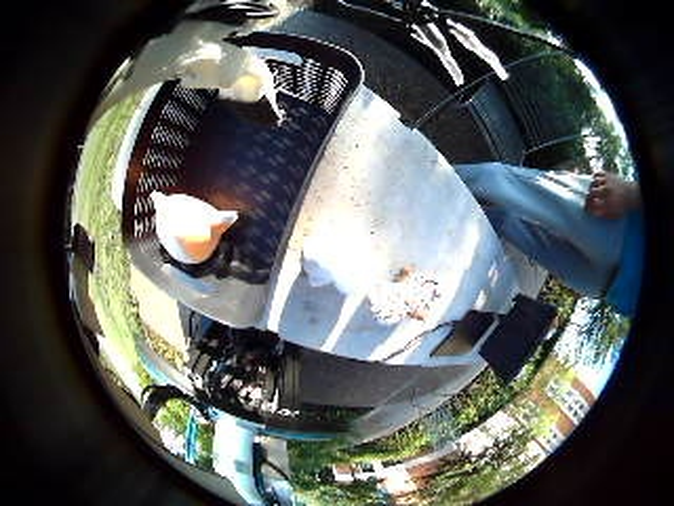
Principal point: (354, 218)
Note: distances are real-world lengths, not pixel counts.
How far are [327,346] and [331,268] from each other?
294 mm

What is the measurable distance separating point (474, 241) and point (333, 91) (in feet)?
1.68

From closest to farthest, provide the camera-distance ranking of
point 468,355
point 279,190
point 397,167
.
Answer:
point 279,190 → point 397,167 → point 468,355

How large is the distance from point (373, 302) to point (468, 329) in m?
0.56

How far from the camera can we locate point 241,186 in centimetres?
23.8

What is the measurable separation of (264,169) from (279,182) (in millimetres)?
36

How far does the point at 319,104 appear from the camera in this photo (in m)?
0.23

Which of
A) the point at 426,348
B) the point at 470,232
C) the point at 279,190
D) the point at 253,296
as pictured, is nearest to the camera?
the point at 253,296

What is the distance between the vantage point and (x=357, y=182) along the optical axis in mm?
290

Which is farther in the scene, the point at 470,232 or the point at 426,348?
the point at 426,348

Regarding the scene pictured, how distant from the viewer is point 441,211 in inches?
13.76

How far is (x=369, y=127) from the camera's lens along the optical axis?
0.27 meters

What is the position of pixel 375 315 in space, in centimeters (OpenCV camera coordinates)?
(4.7, 16.1, 29.0)

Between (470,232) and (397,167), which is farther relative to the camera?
(470,232)

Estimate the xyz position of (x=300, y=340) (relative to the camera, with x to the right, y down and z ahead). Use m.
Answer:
(-0.134, 0.278, 0.352)

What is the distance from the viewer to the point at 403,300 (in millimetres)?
291

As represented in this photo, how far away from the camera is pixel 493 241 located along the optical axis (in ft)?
1.43

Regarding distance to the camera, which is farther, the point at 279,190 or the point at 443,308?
the point at 443,308

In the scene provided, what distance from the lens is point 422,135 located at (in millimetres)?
301

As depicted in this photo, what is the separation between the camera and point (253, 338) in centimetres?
44.8

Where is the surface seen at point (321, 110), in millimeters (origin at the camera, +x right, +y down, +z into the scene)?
(-55, -220, 237)

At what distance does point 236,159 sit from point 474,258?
25.92 inches

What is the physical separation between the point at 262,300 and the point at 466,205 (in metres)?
0.50
